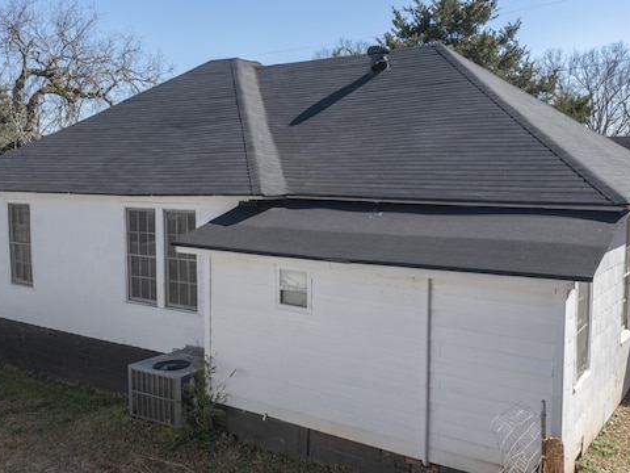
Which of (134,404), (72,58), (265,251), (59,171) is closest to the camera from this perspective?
(265,251)

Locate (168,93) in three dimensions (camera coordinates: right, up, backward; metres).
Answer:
(-3.17, 3.09, -12.79)

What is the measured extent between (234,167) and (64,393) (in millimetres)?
5390

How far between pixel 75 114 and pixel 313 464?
61.3 ft

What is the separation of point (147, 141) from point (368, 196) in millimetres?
5094

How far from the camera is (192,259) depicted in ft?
31.2

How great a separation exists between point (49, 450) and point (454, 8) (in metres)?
26.3

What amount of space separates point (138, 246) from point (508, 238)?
21.0 feet

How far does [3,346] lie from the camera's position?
12521 mm

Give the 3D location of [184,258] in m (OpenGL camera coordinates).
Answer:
(-2.12, -0.35, -9.59)

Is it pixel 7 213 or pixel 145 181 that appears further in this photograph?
pixel 7 213

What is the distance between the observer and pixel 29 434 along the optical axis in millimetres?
9056

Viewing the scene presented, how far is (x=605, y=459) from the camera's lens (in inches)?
267

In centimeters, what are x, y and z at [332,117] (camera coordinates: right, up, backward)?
(32, 211, -1044)

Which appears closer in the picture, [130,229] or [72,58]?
[130,229]

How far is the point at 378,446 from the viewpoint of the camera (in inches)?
264

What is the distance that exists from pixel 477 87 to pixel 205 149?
461 cm

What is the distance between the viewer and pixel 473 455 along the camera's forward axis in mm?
6072

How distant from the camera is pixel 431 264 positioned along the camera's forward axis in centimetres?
583

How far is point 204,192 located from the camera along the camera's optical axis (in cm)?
863

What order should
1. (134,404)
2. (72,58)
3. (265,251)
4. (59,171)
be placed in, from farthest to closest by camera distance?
(72,58), (59,171), (134,404), (265,251)

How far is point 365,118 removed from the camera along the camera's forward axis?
32.9 ft

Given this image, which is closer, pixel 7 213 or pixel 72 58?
pixel 7 213
